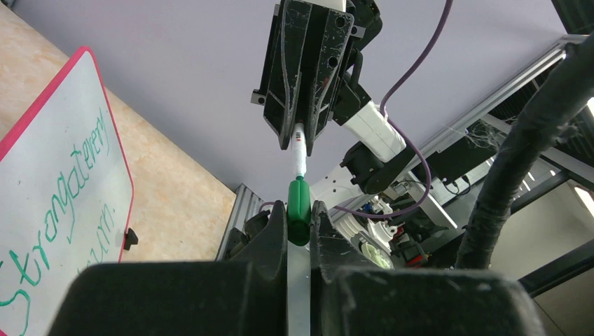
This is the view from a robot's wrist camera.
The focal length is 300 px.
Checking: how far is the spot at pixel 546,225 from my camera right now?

roughly 155.7 inches

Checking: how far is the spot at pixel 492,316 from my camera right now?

roughly 1.2 inches

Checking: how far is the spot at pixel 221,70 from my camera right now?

roughly 31.8 inches

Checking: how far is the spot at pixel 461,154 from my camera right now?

roughly 39.2 inches

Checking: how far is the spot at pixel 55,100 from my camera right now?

roughly 12.1 inches

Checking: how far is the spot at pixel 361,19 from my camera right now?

roughly 12.7 inches

